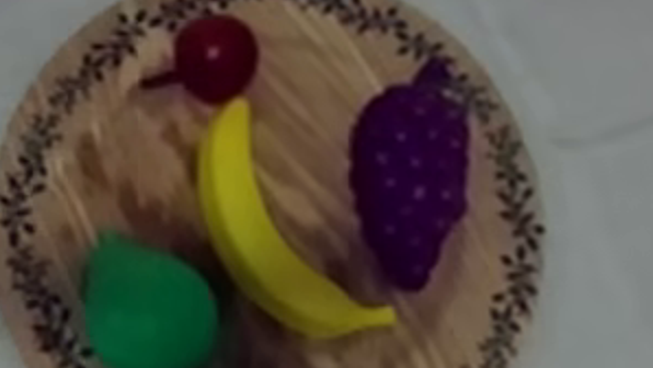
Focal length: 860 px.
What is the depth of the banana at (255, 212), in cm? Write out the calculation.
Actual size ≈ 12.4 cm
Endpoints: (203, 138), (342, 335)
Size in the image = √((342 − 203)² + (335 − 138)²) = 241 px
Distance = focal length × actual size / size in the image = 860 × 12.4 / 241 = 44.2 cm
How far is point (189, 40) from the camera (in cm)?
42.6
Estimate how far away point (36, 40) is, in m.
0.434
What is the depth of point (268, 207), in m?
0.455
